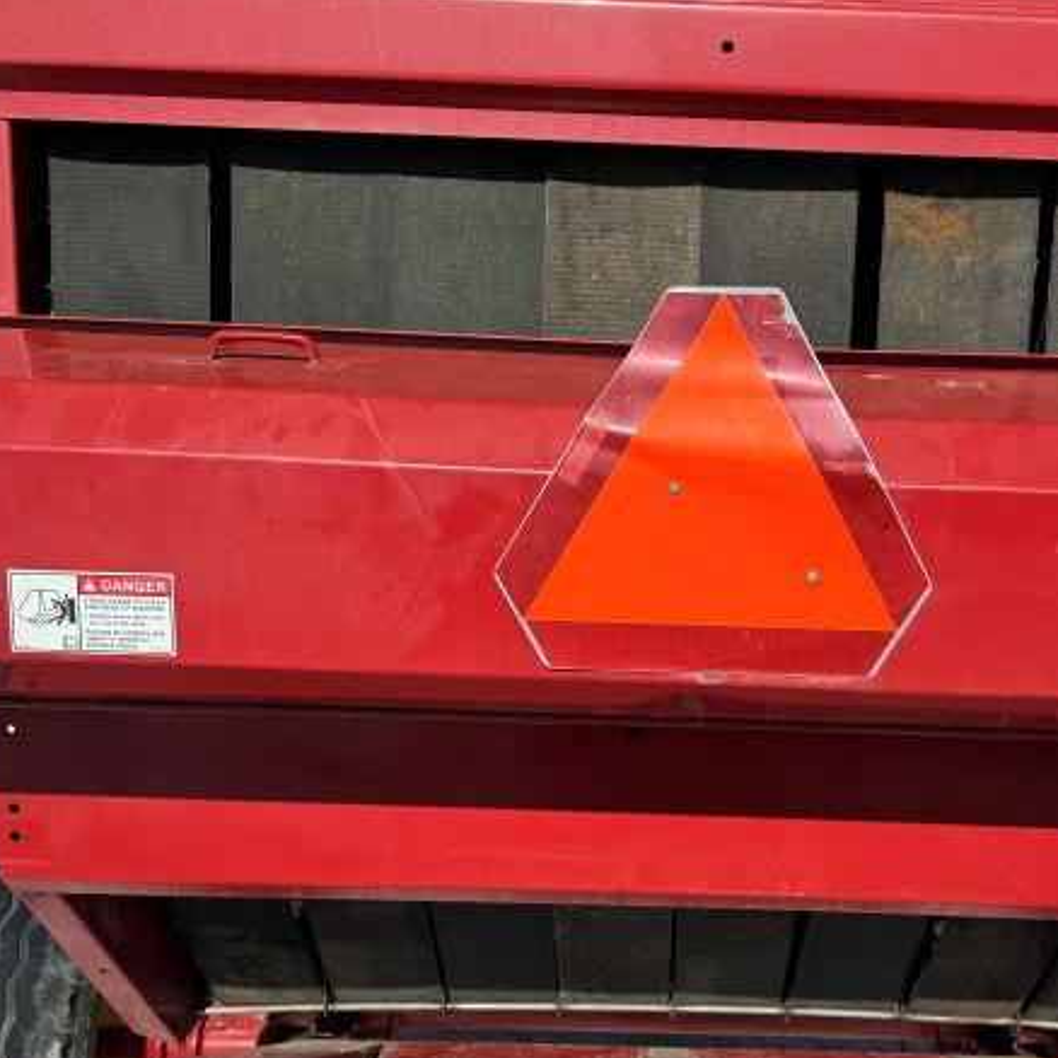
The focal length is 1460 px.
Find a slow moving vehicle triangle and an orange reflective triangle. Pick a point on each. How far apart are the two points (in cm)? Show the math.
Slow moving vehicle triangle: pixel (716, 513), depth ≈ 136.4 cm
Orange reflective triangle: pixel (716, 513), depth ≈ 136.4 cm
Difference in the image plane ≈ 0.0 cm
Depth difference = 136.4 - 136.4 = 0.0 cm
Distance = sqrt(difference in the image plane^2 + depth difference^2) = sqrt(0.0^2 + 0.0^2) = 0.0 cm
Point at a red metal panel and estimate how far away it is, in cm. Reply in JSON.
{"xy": [675, 810], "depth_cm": 161.8}
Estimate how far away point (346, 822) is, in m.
1.612
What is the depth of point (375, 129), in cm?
162.2
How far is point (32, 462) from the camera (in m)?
1.334
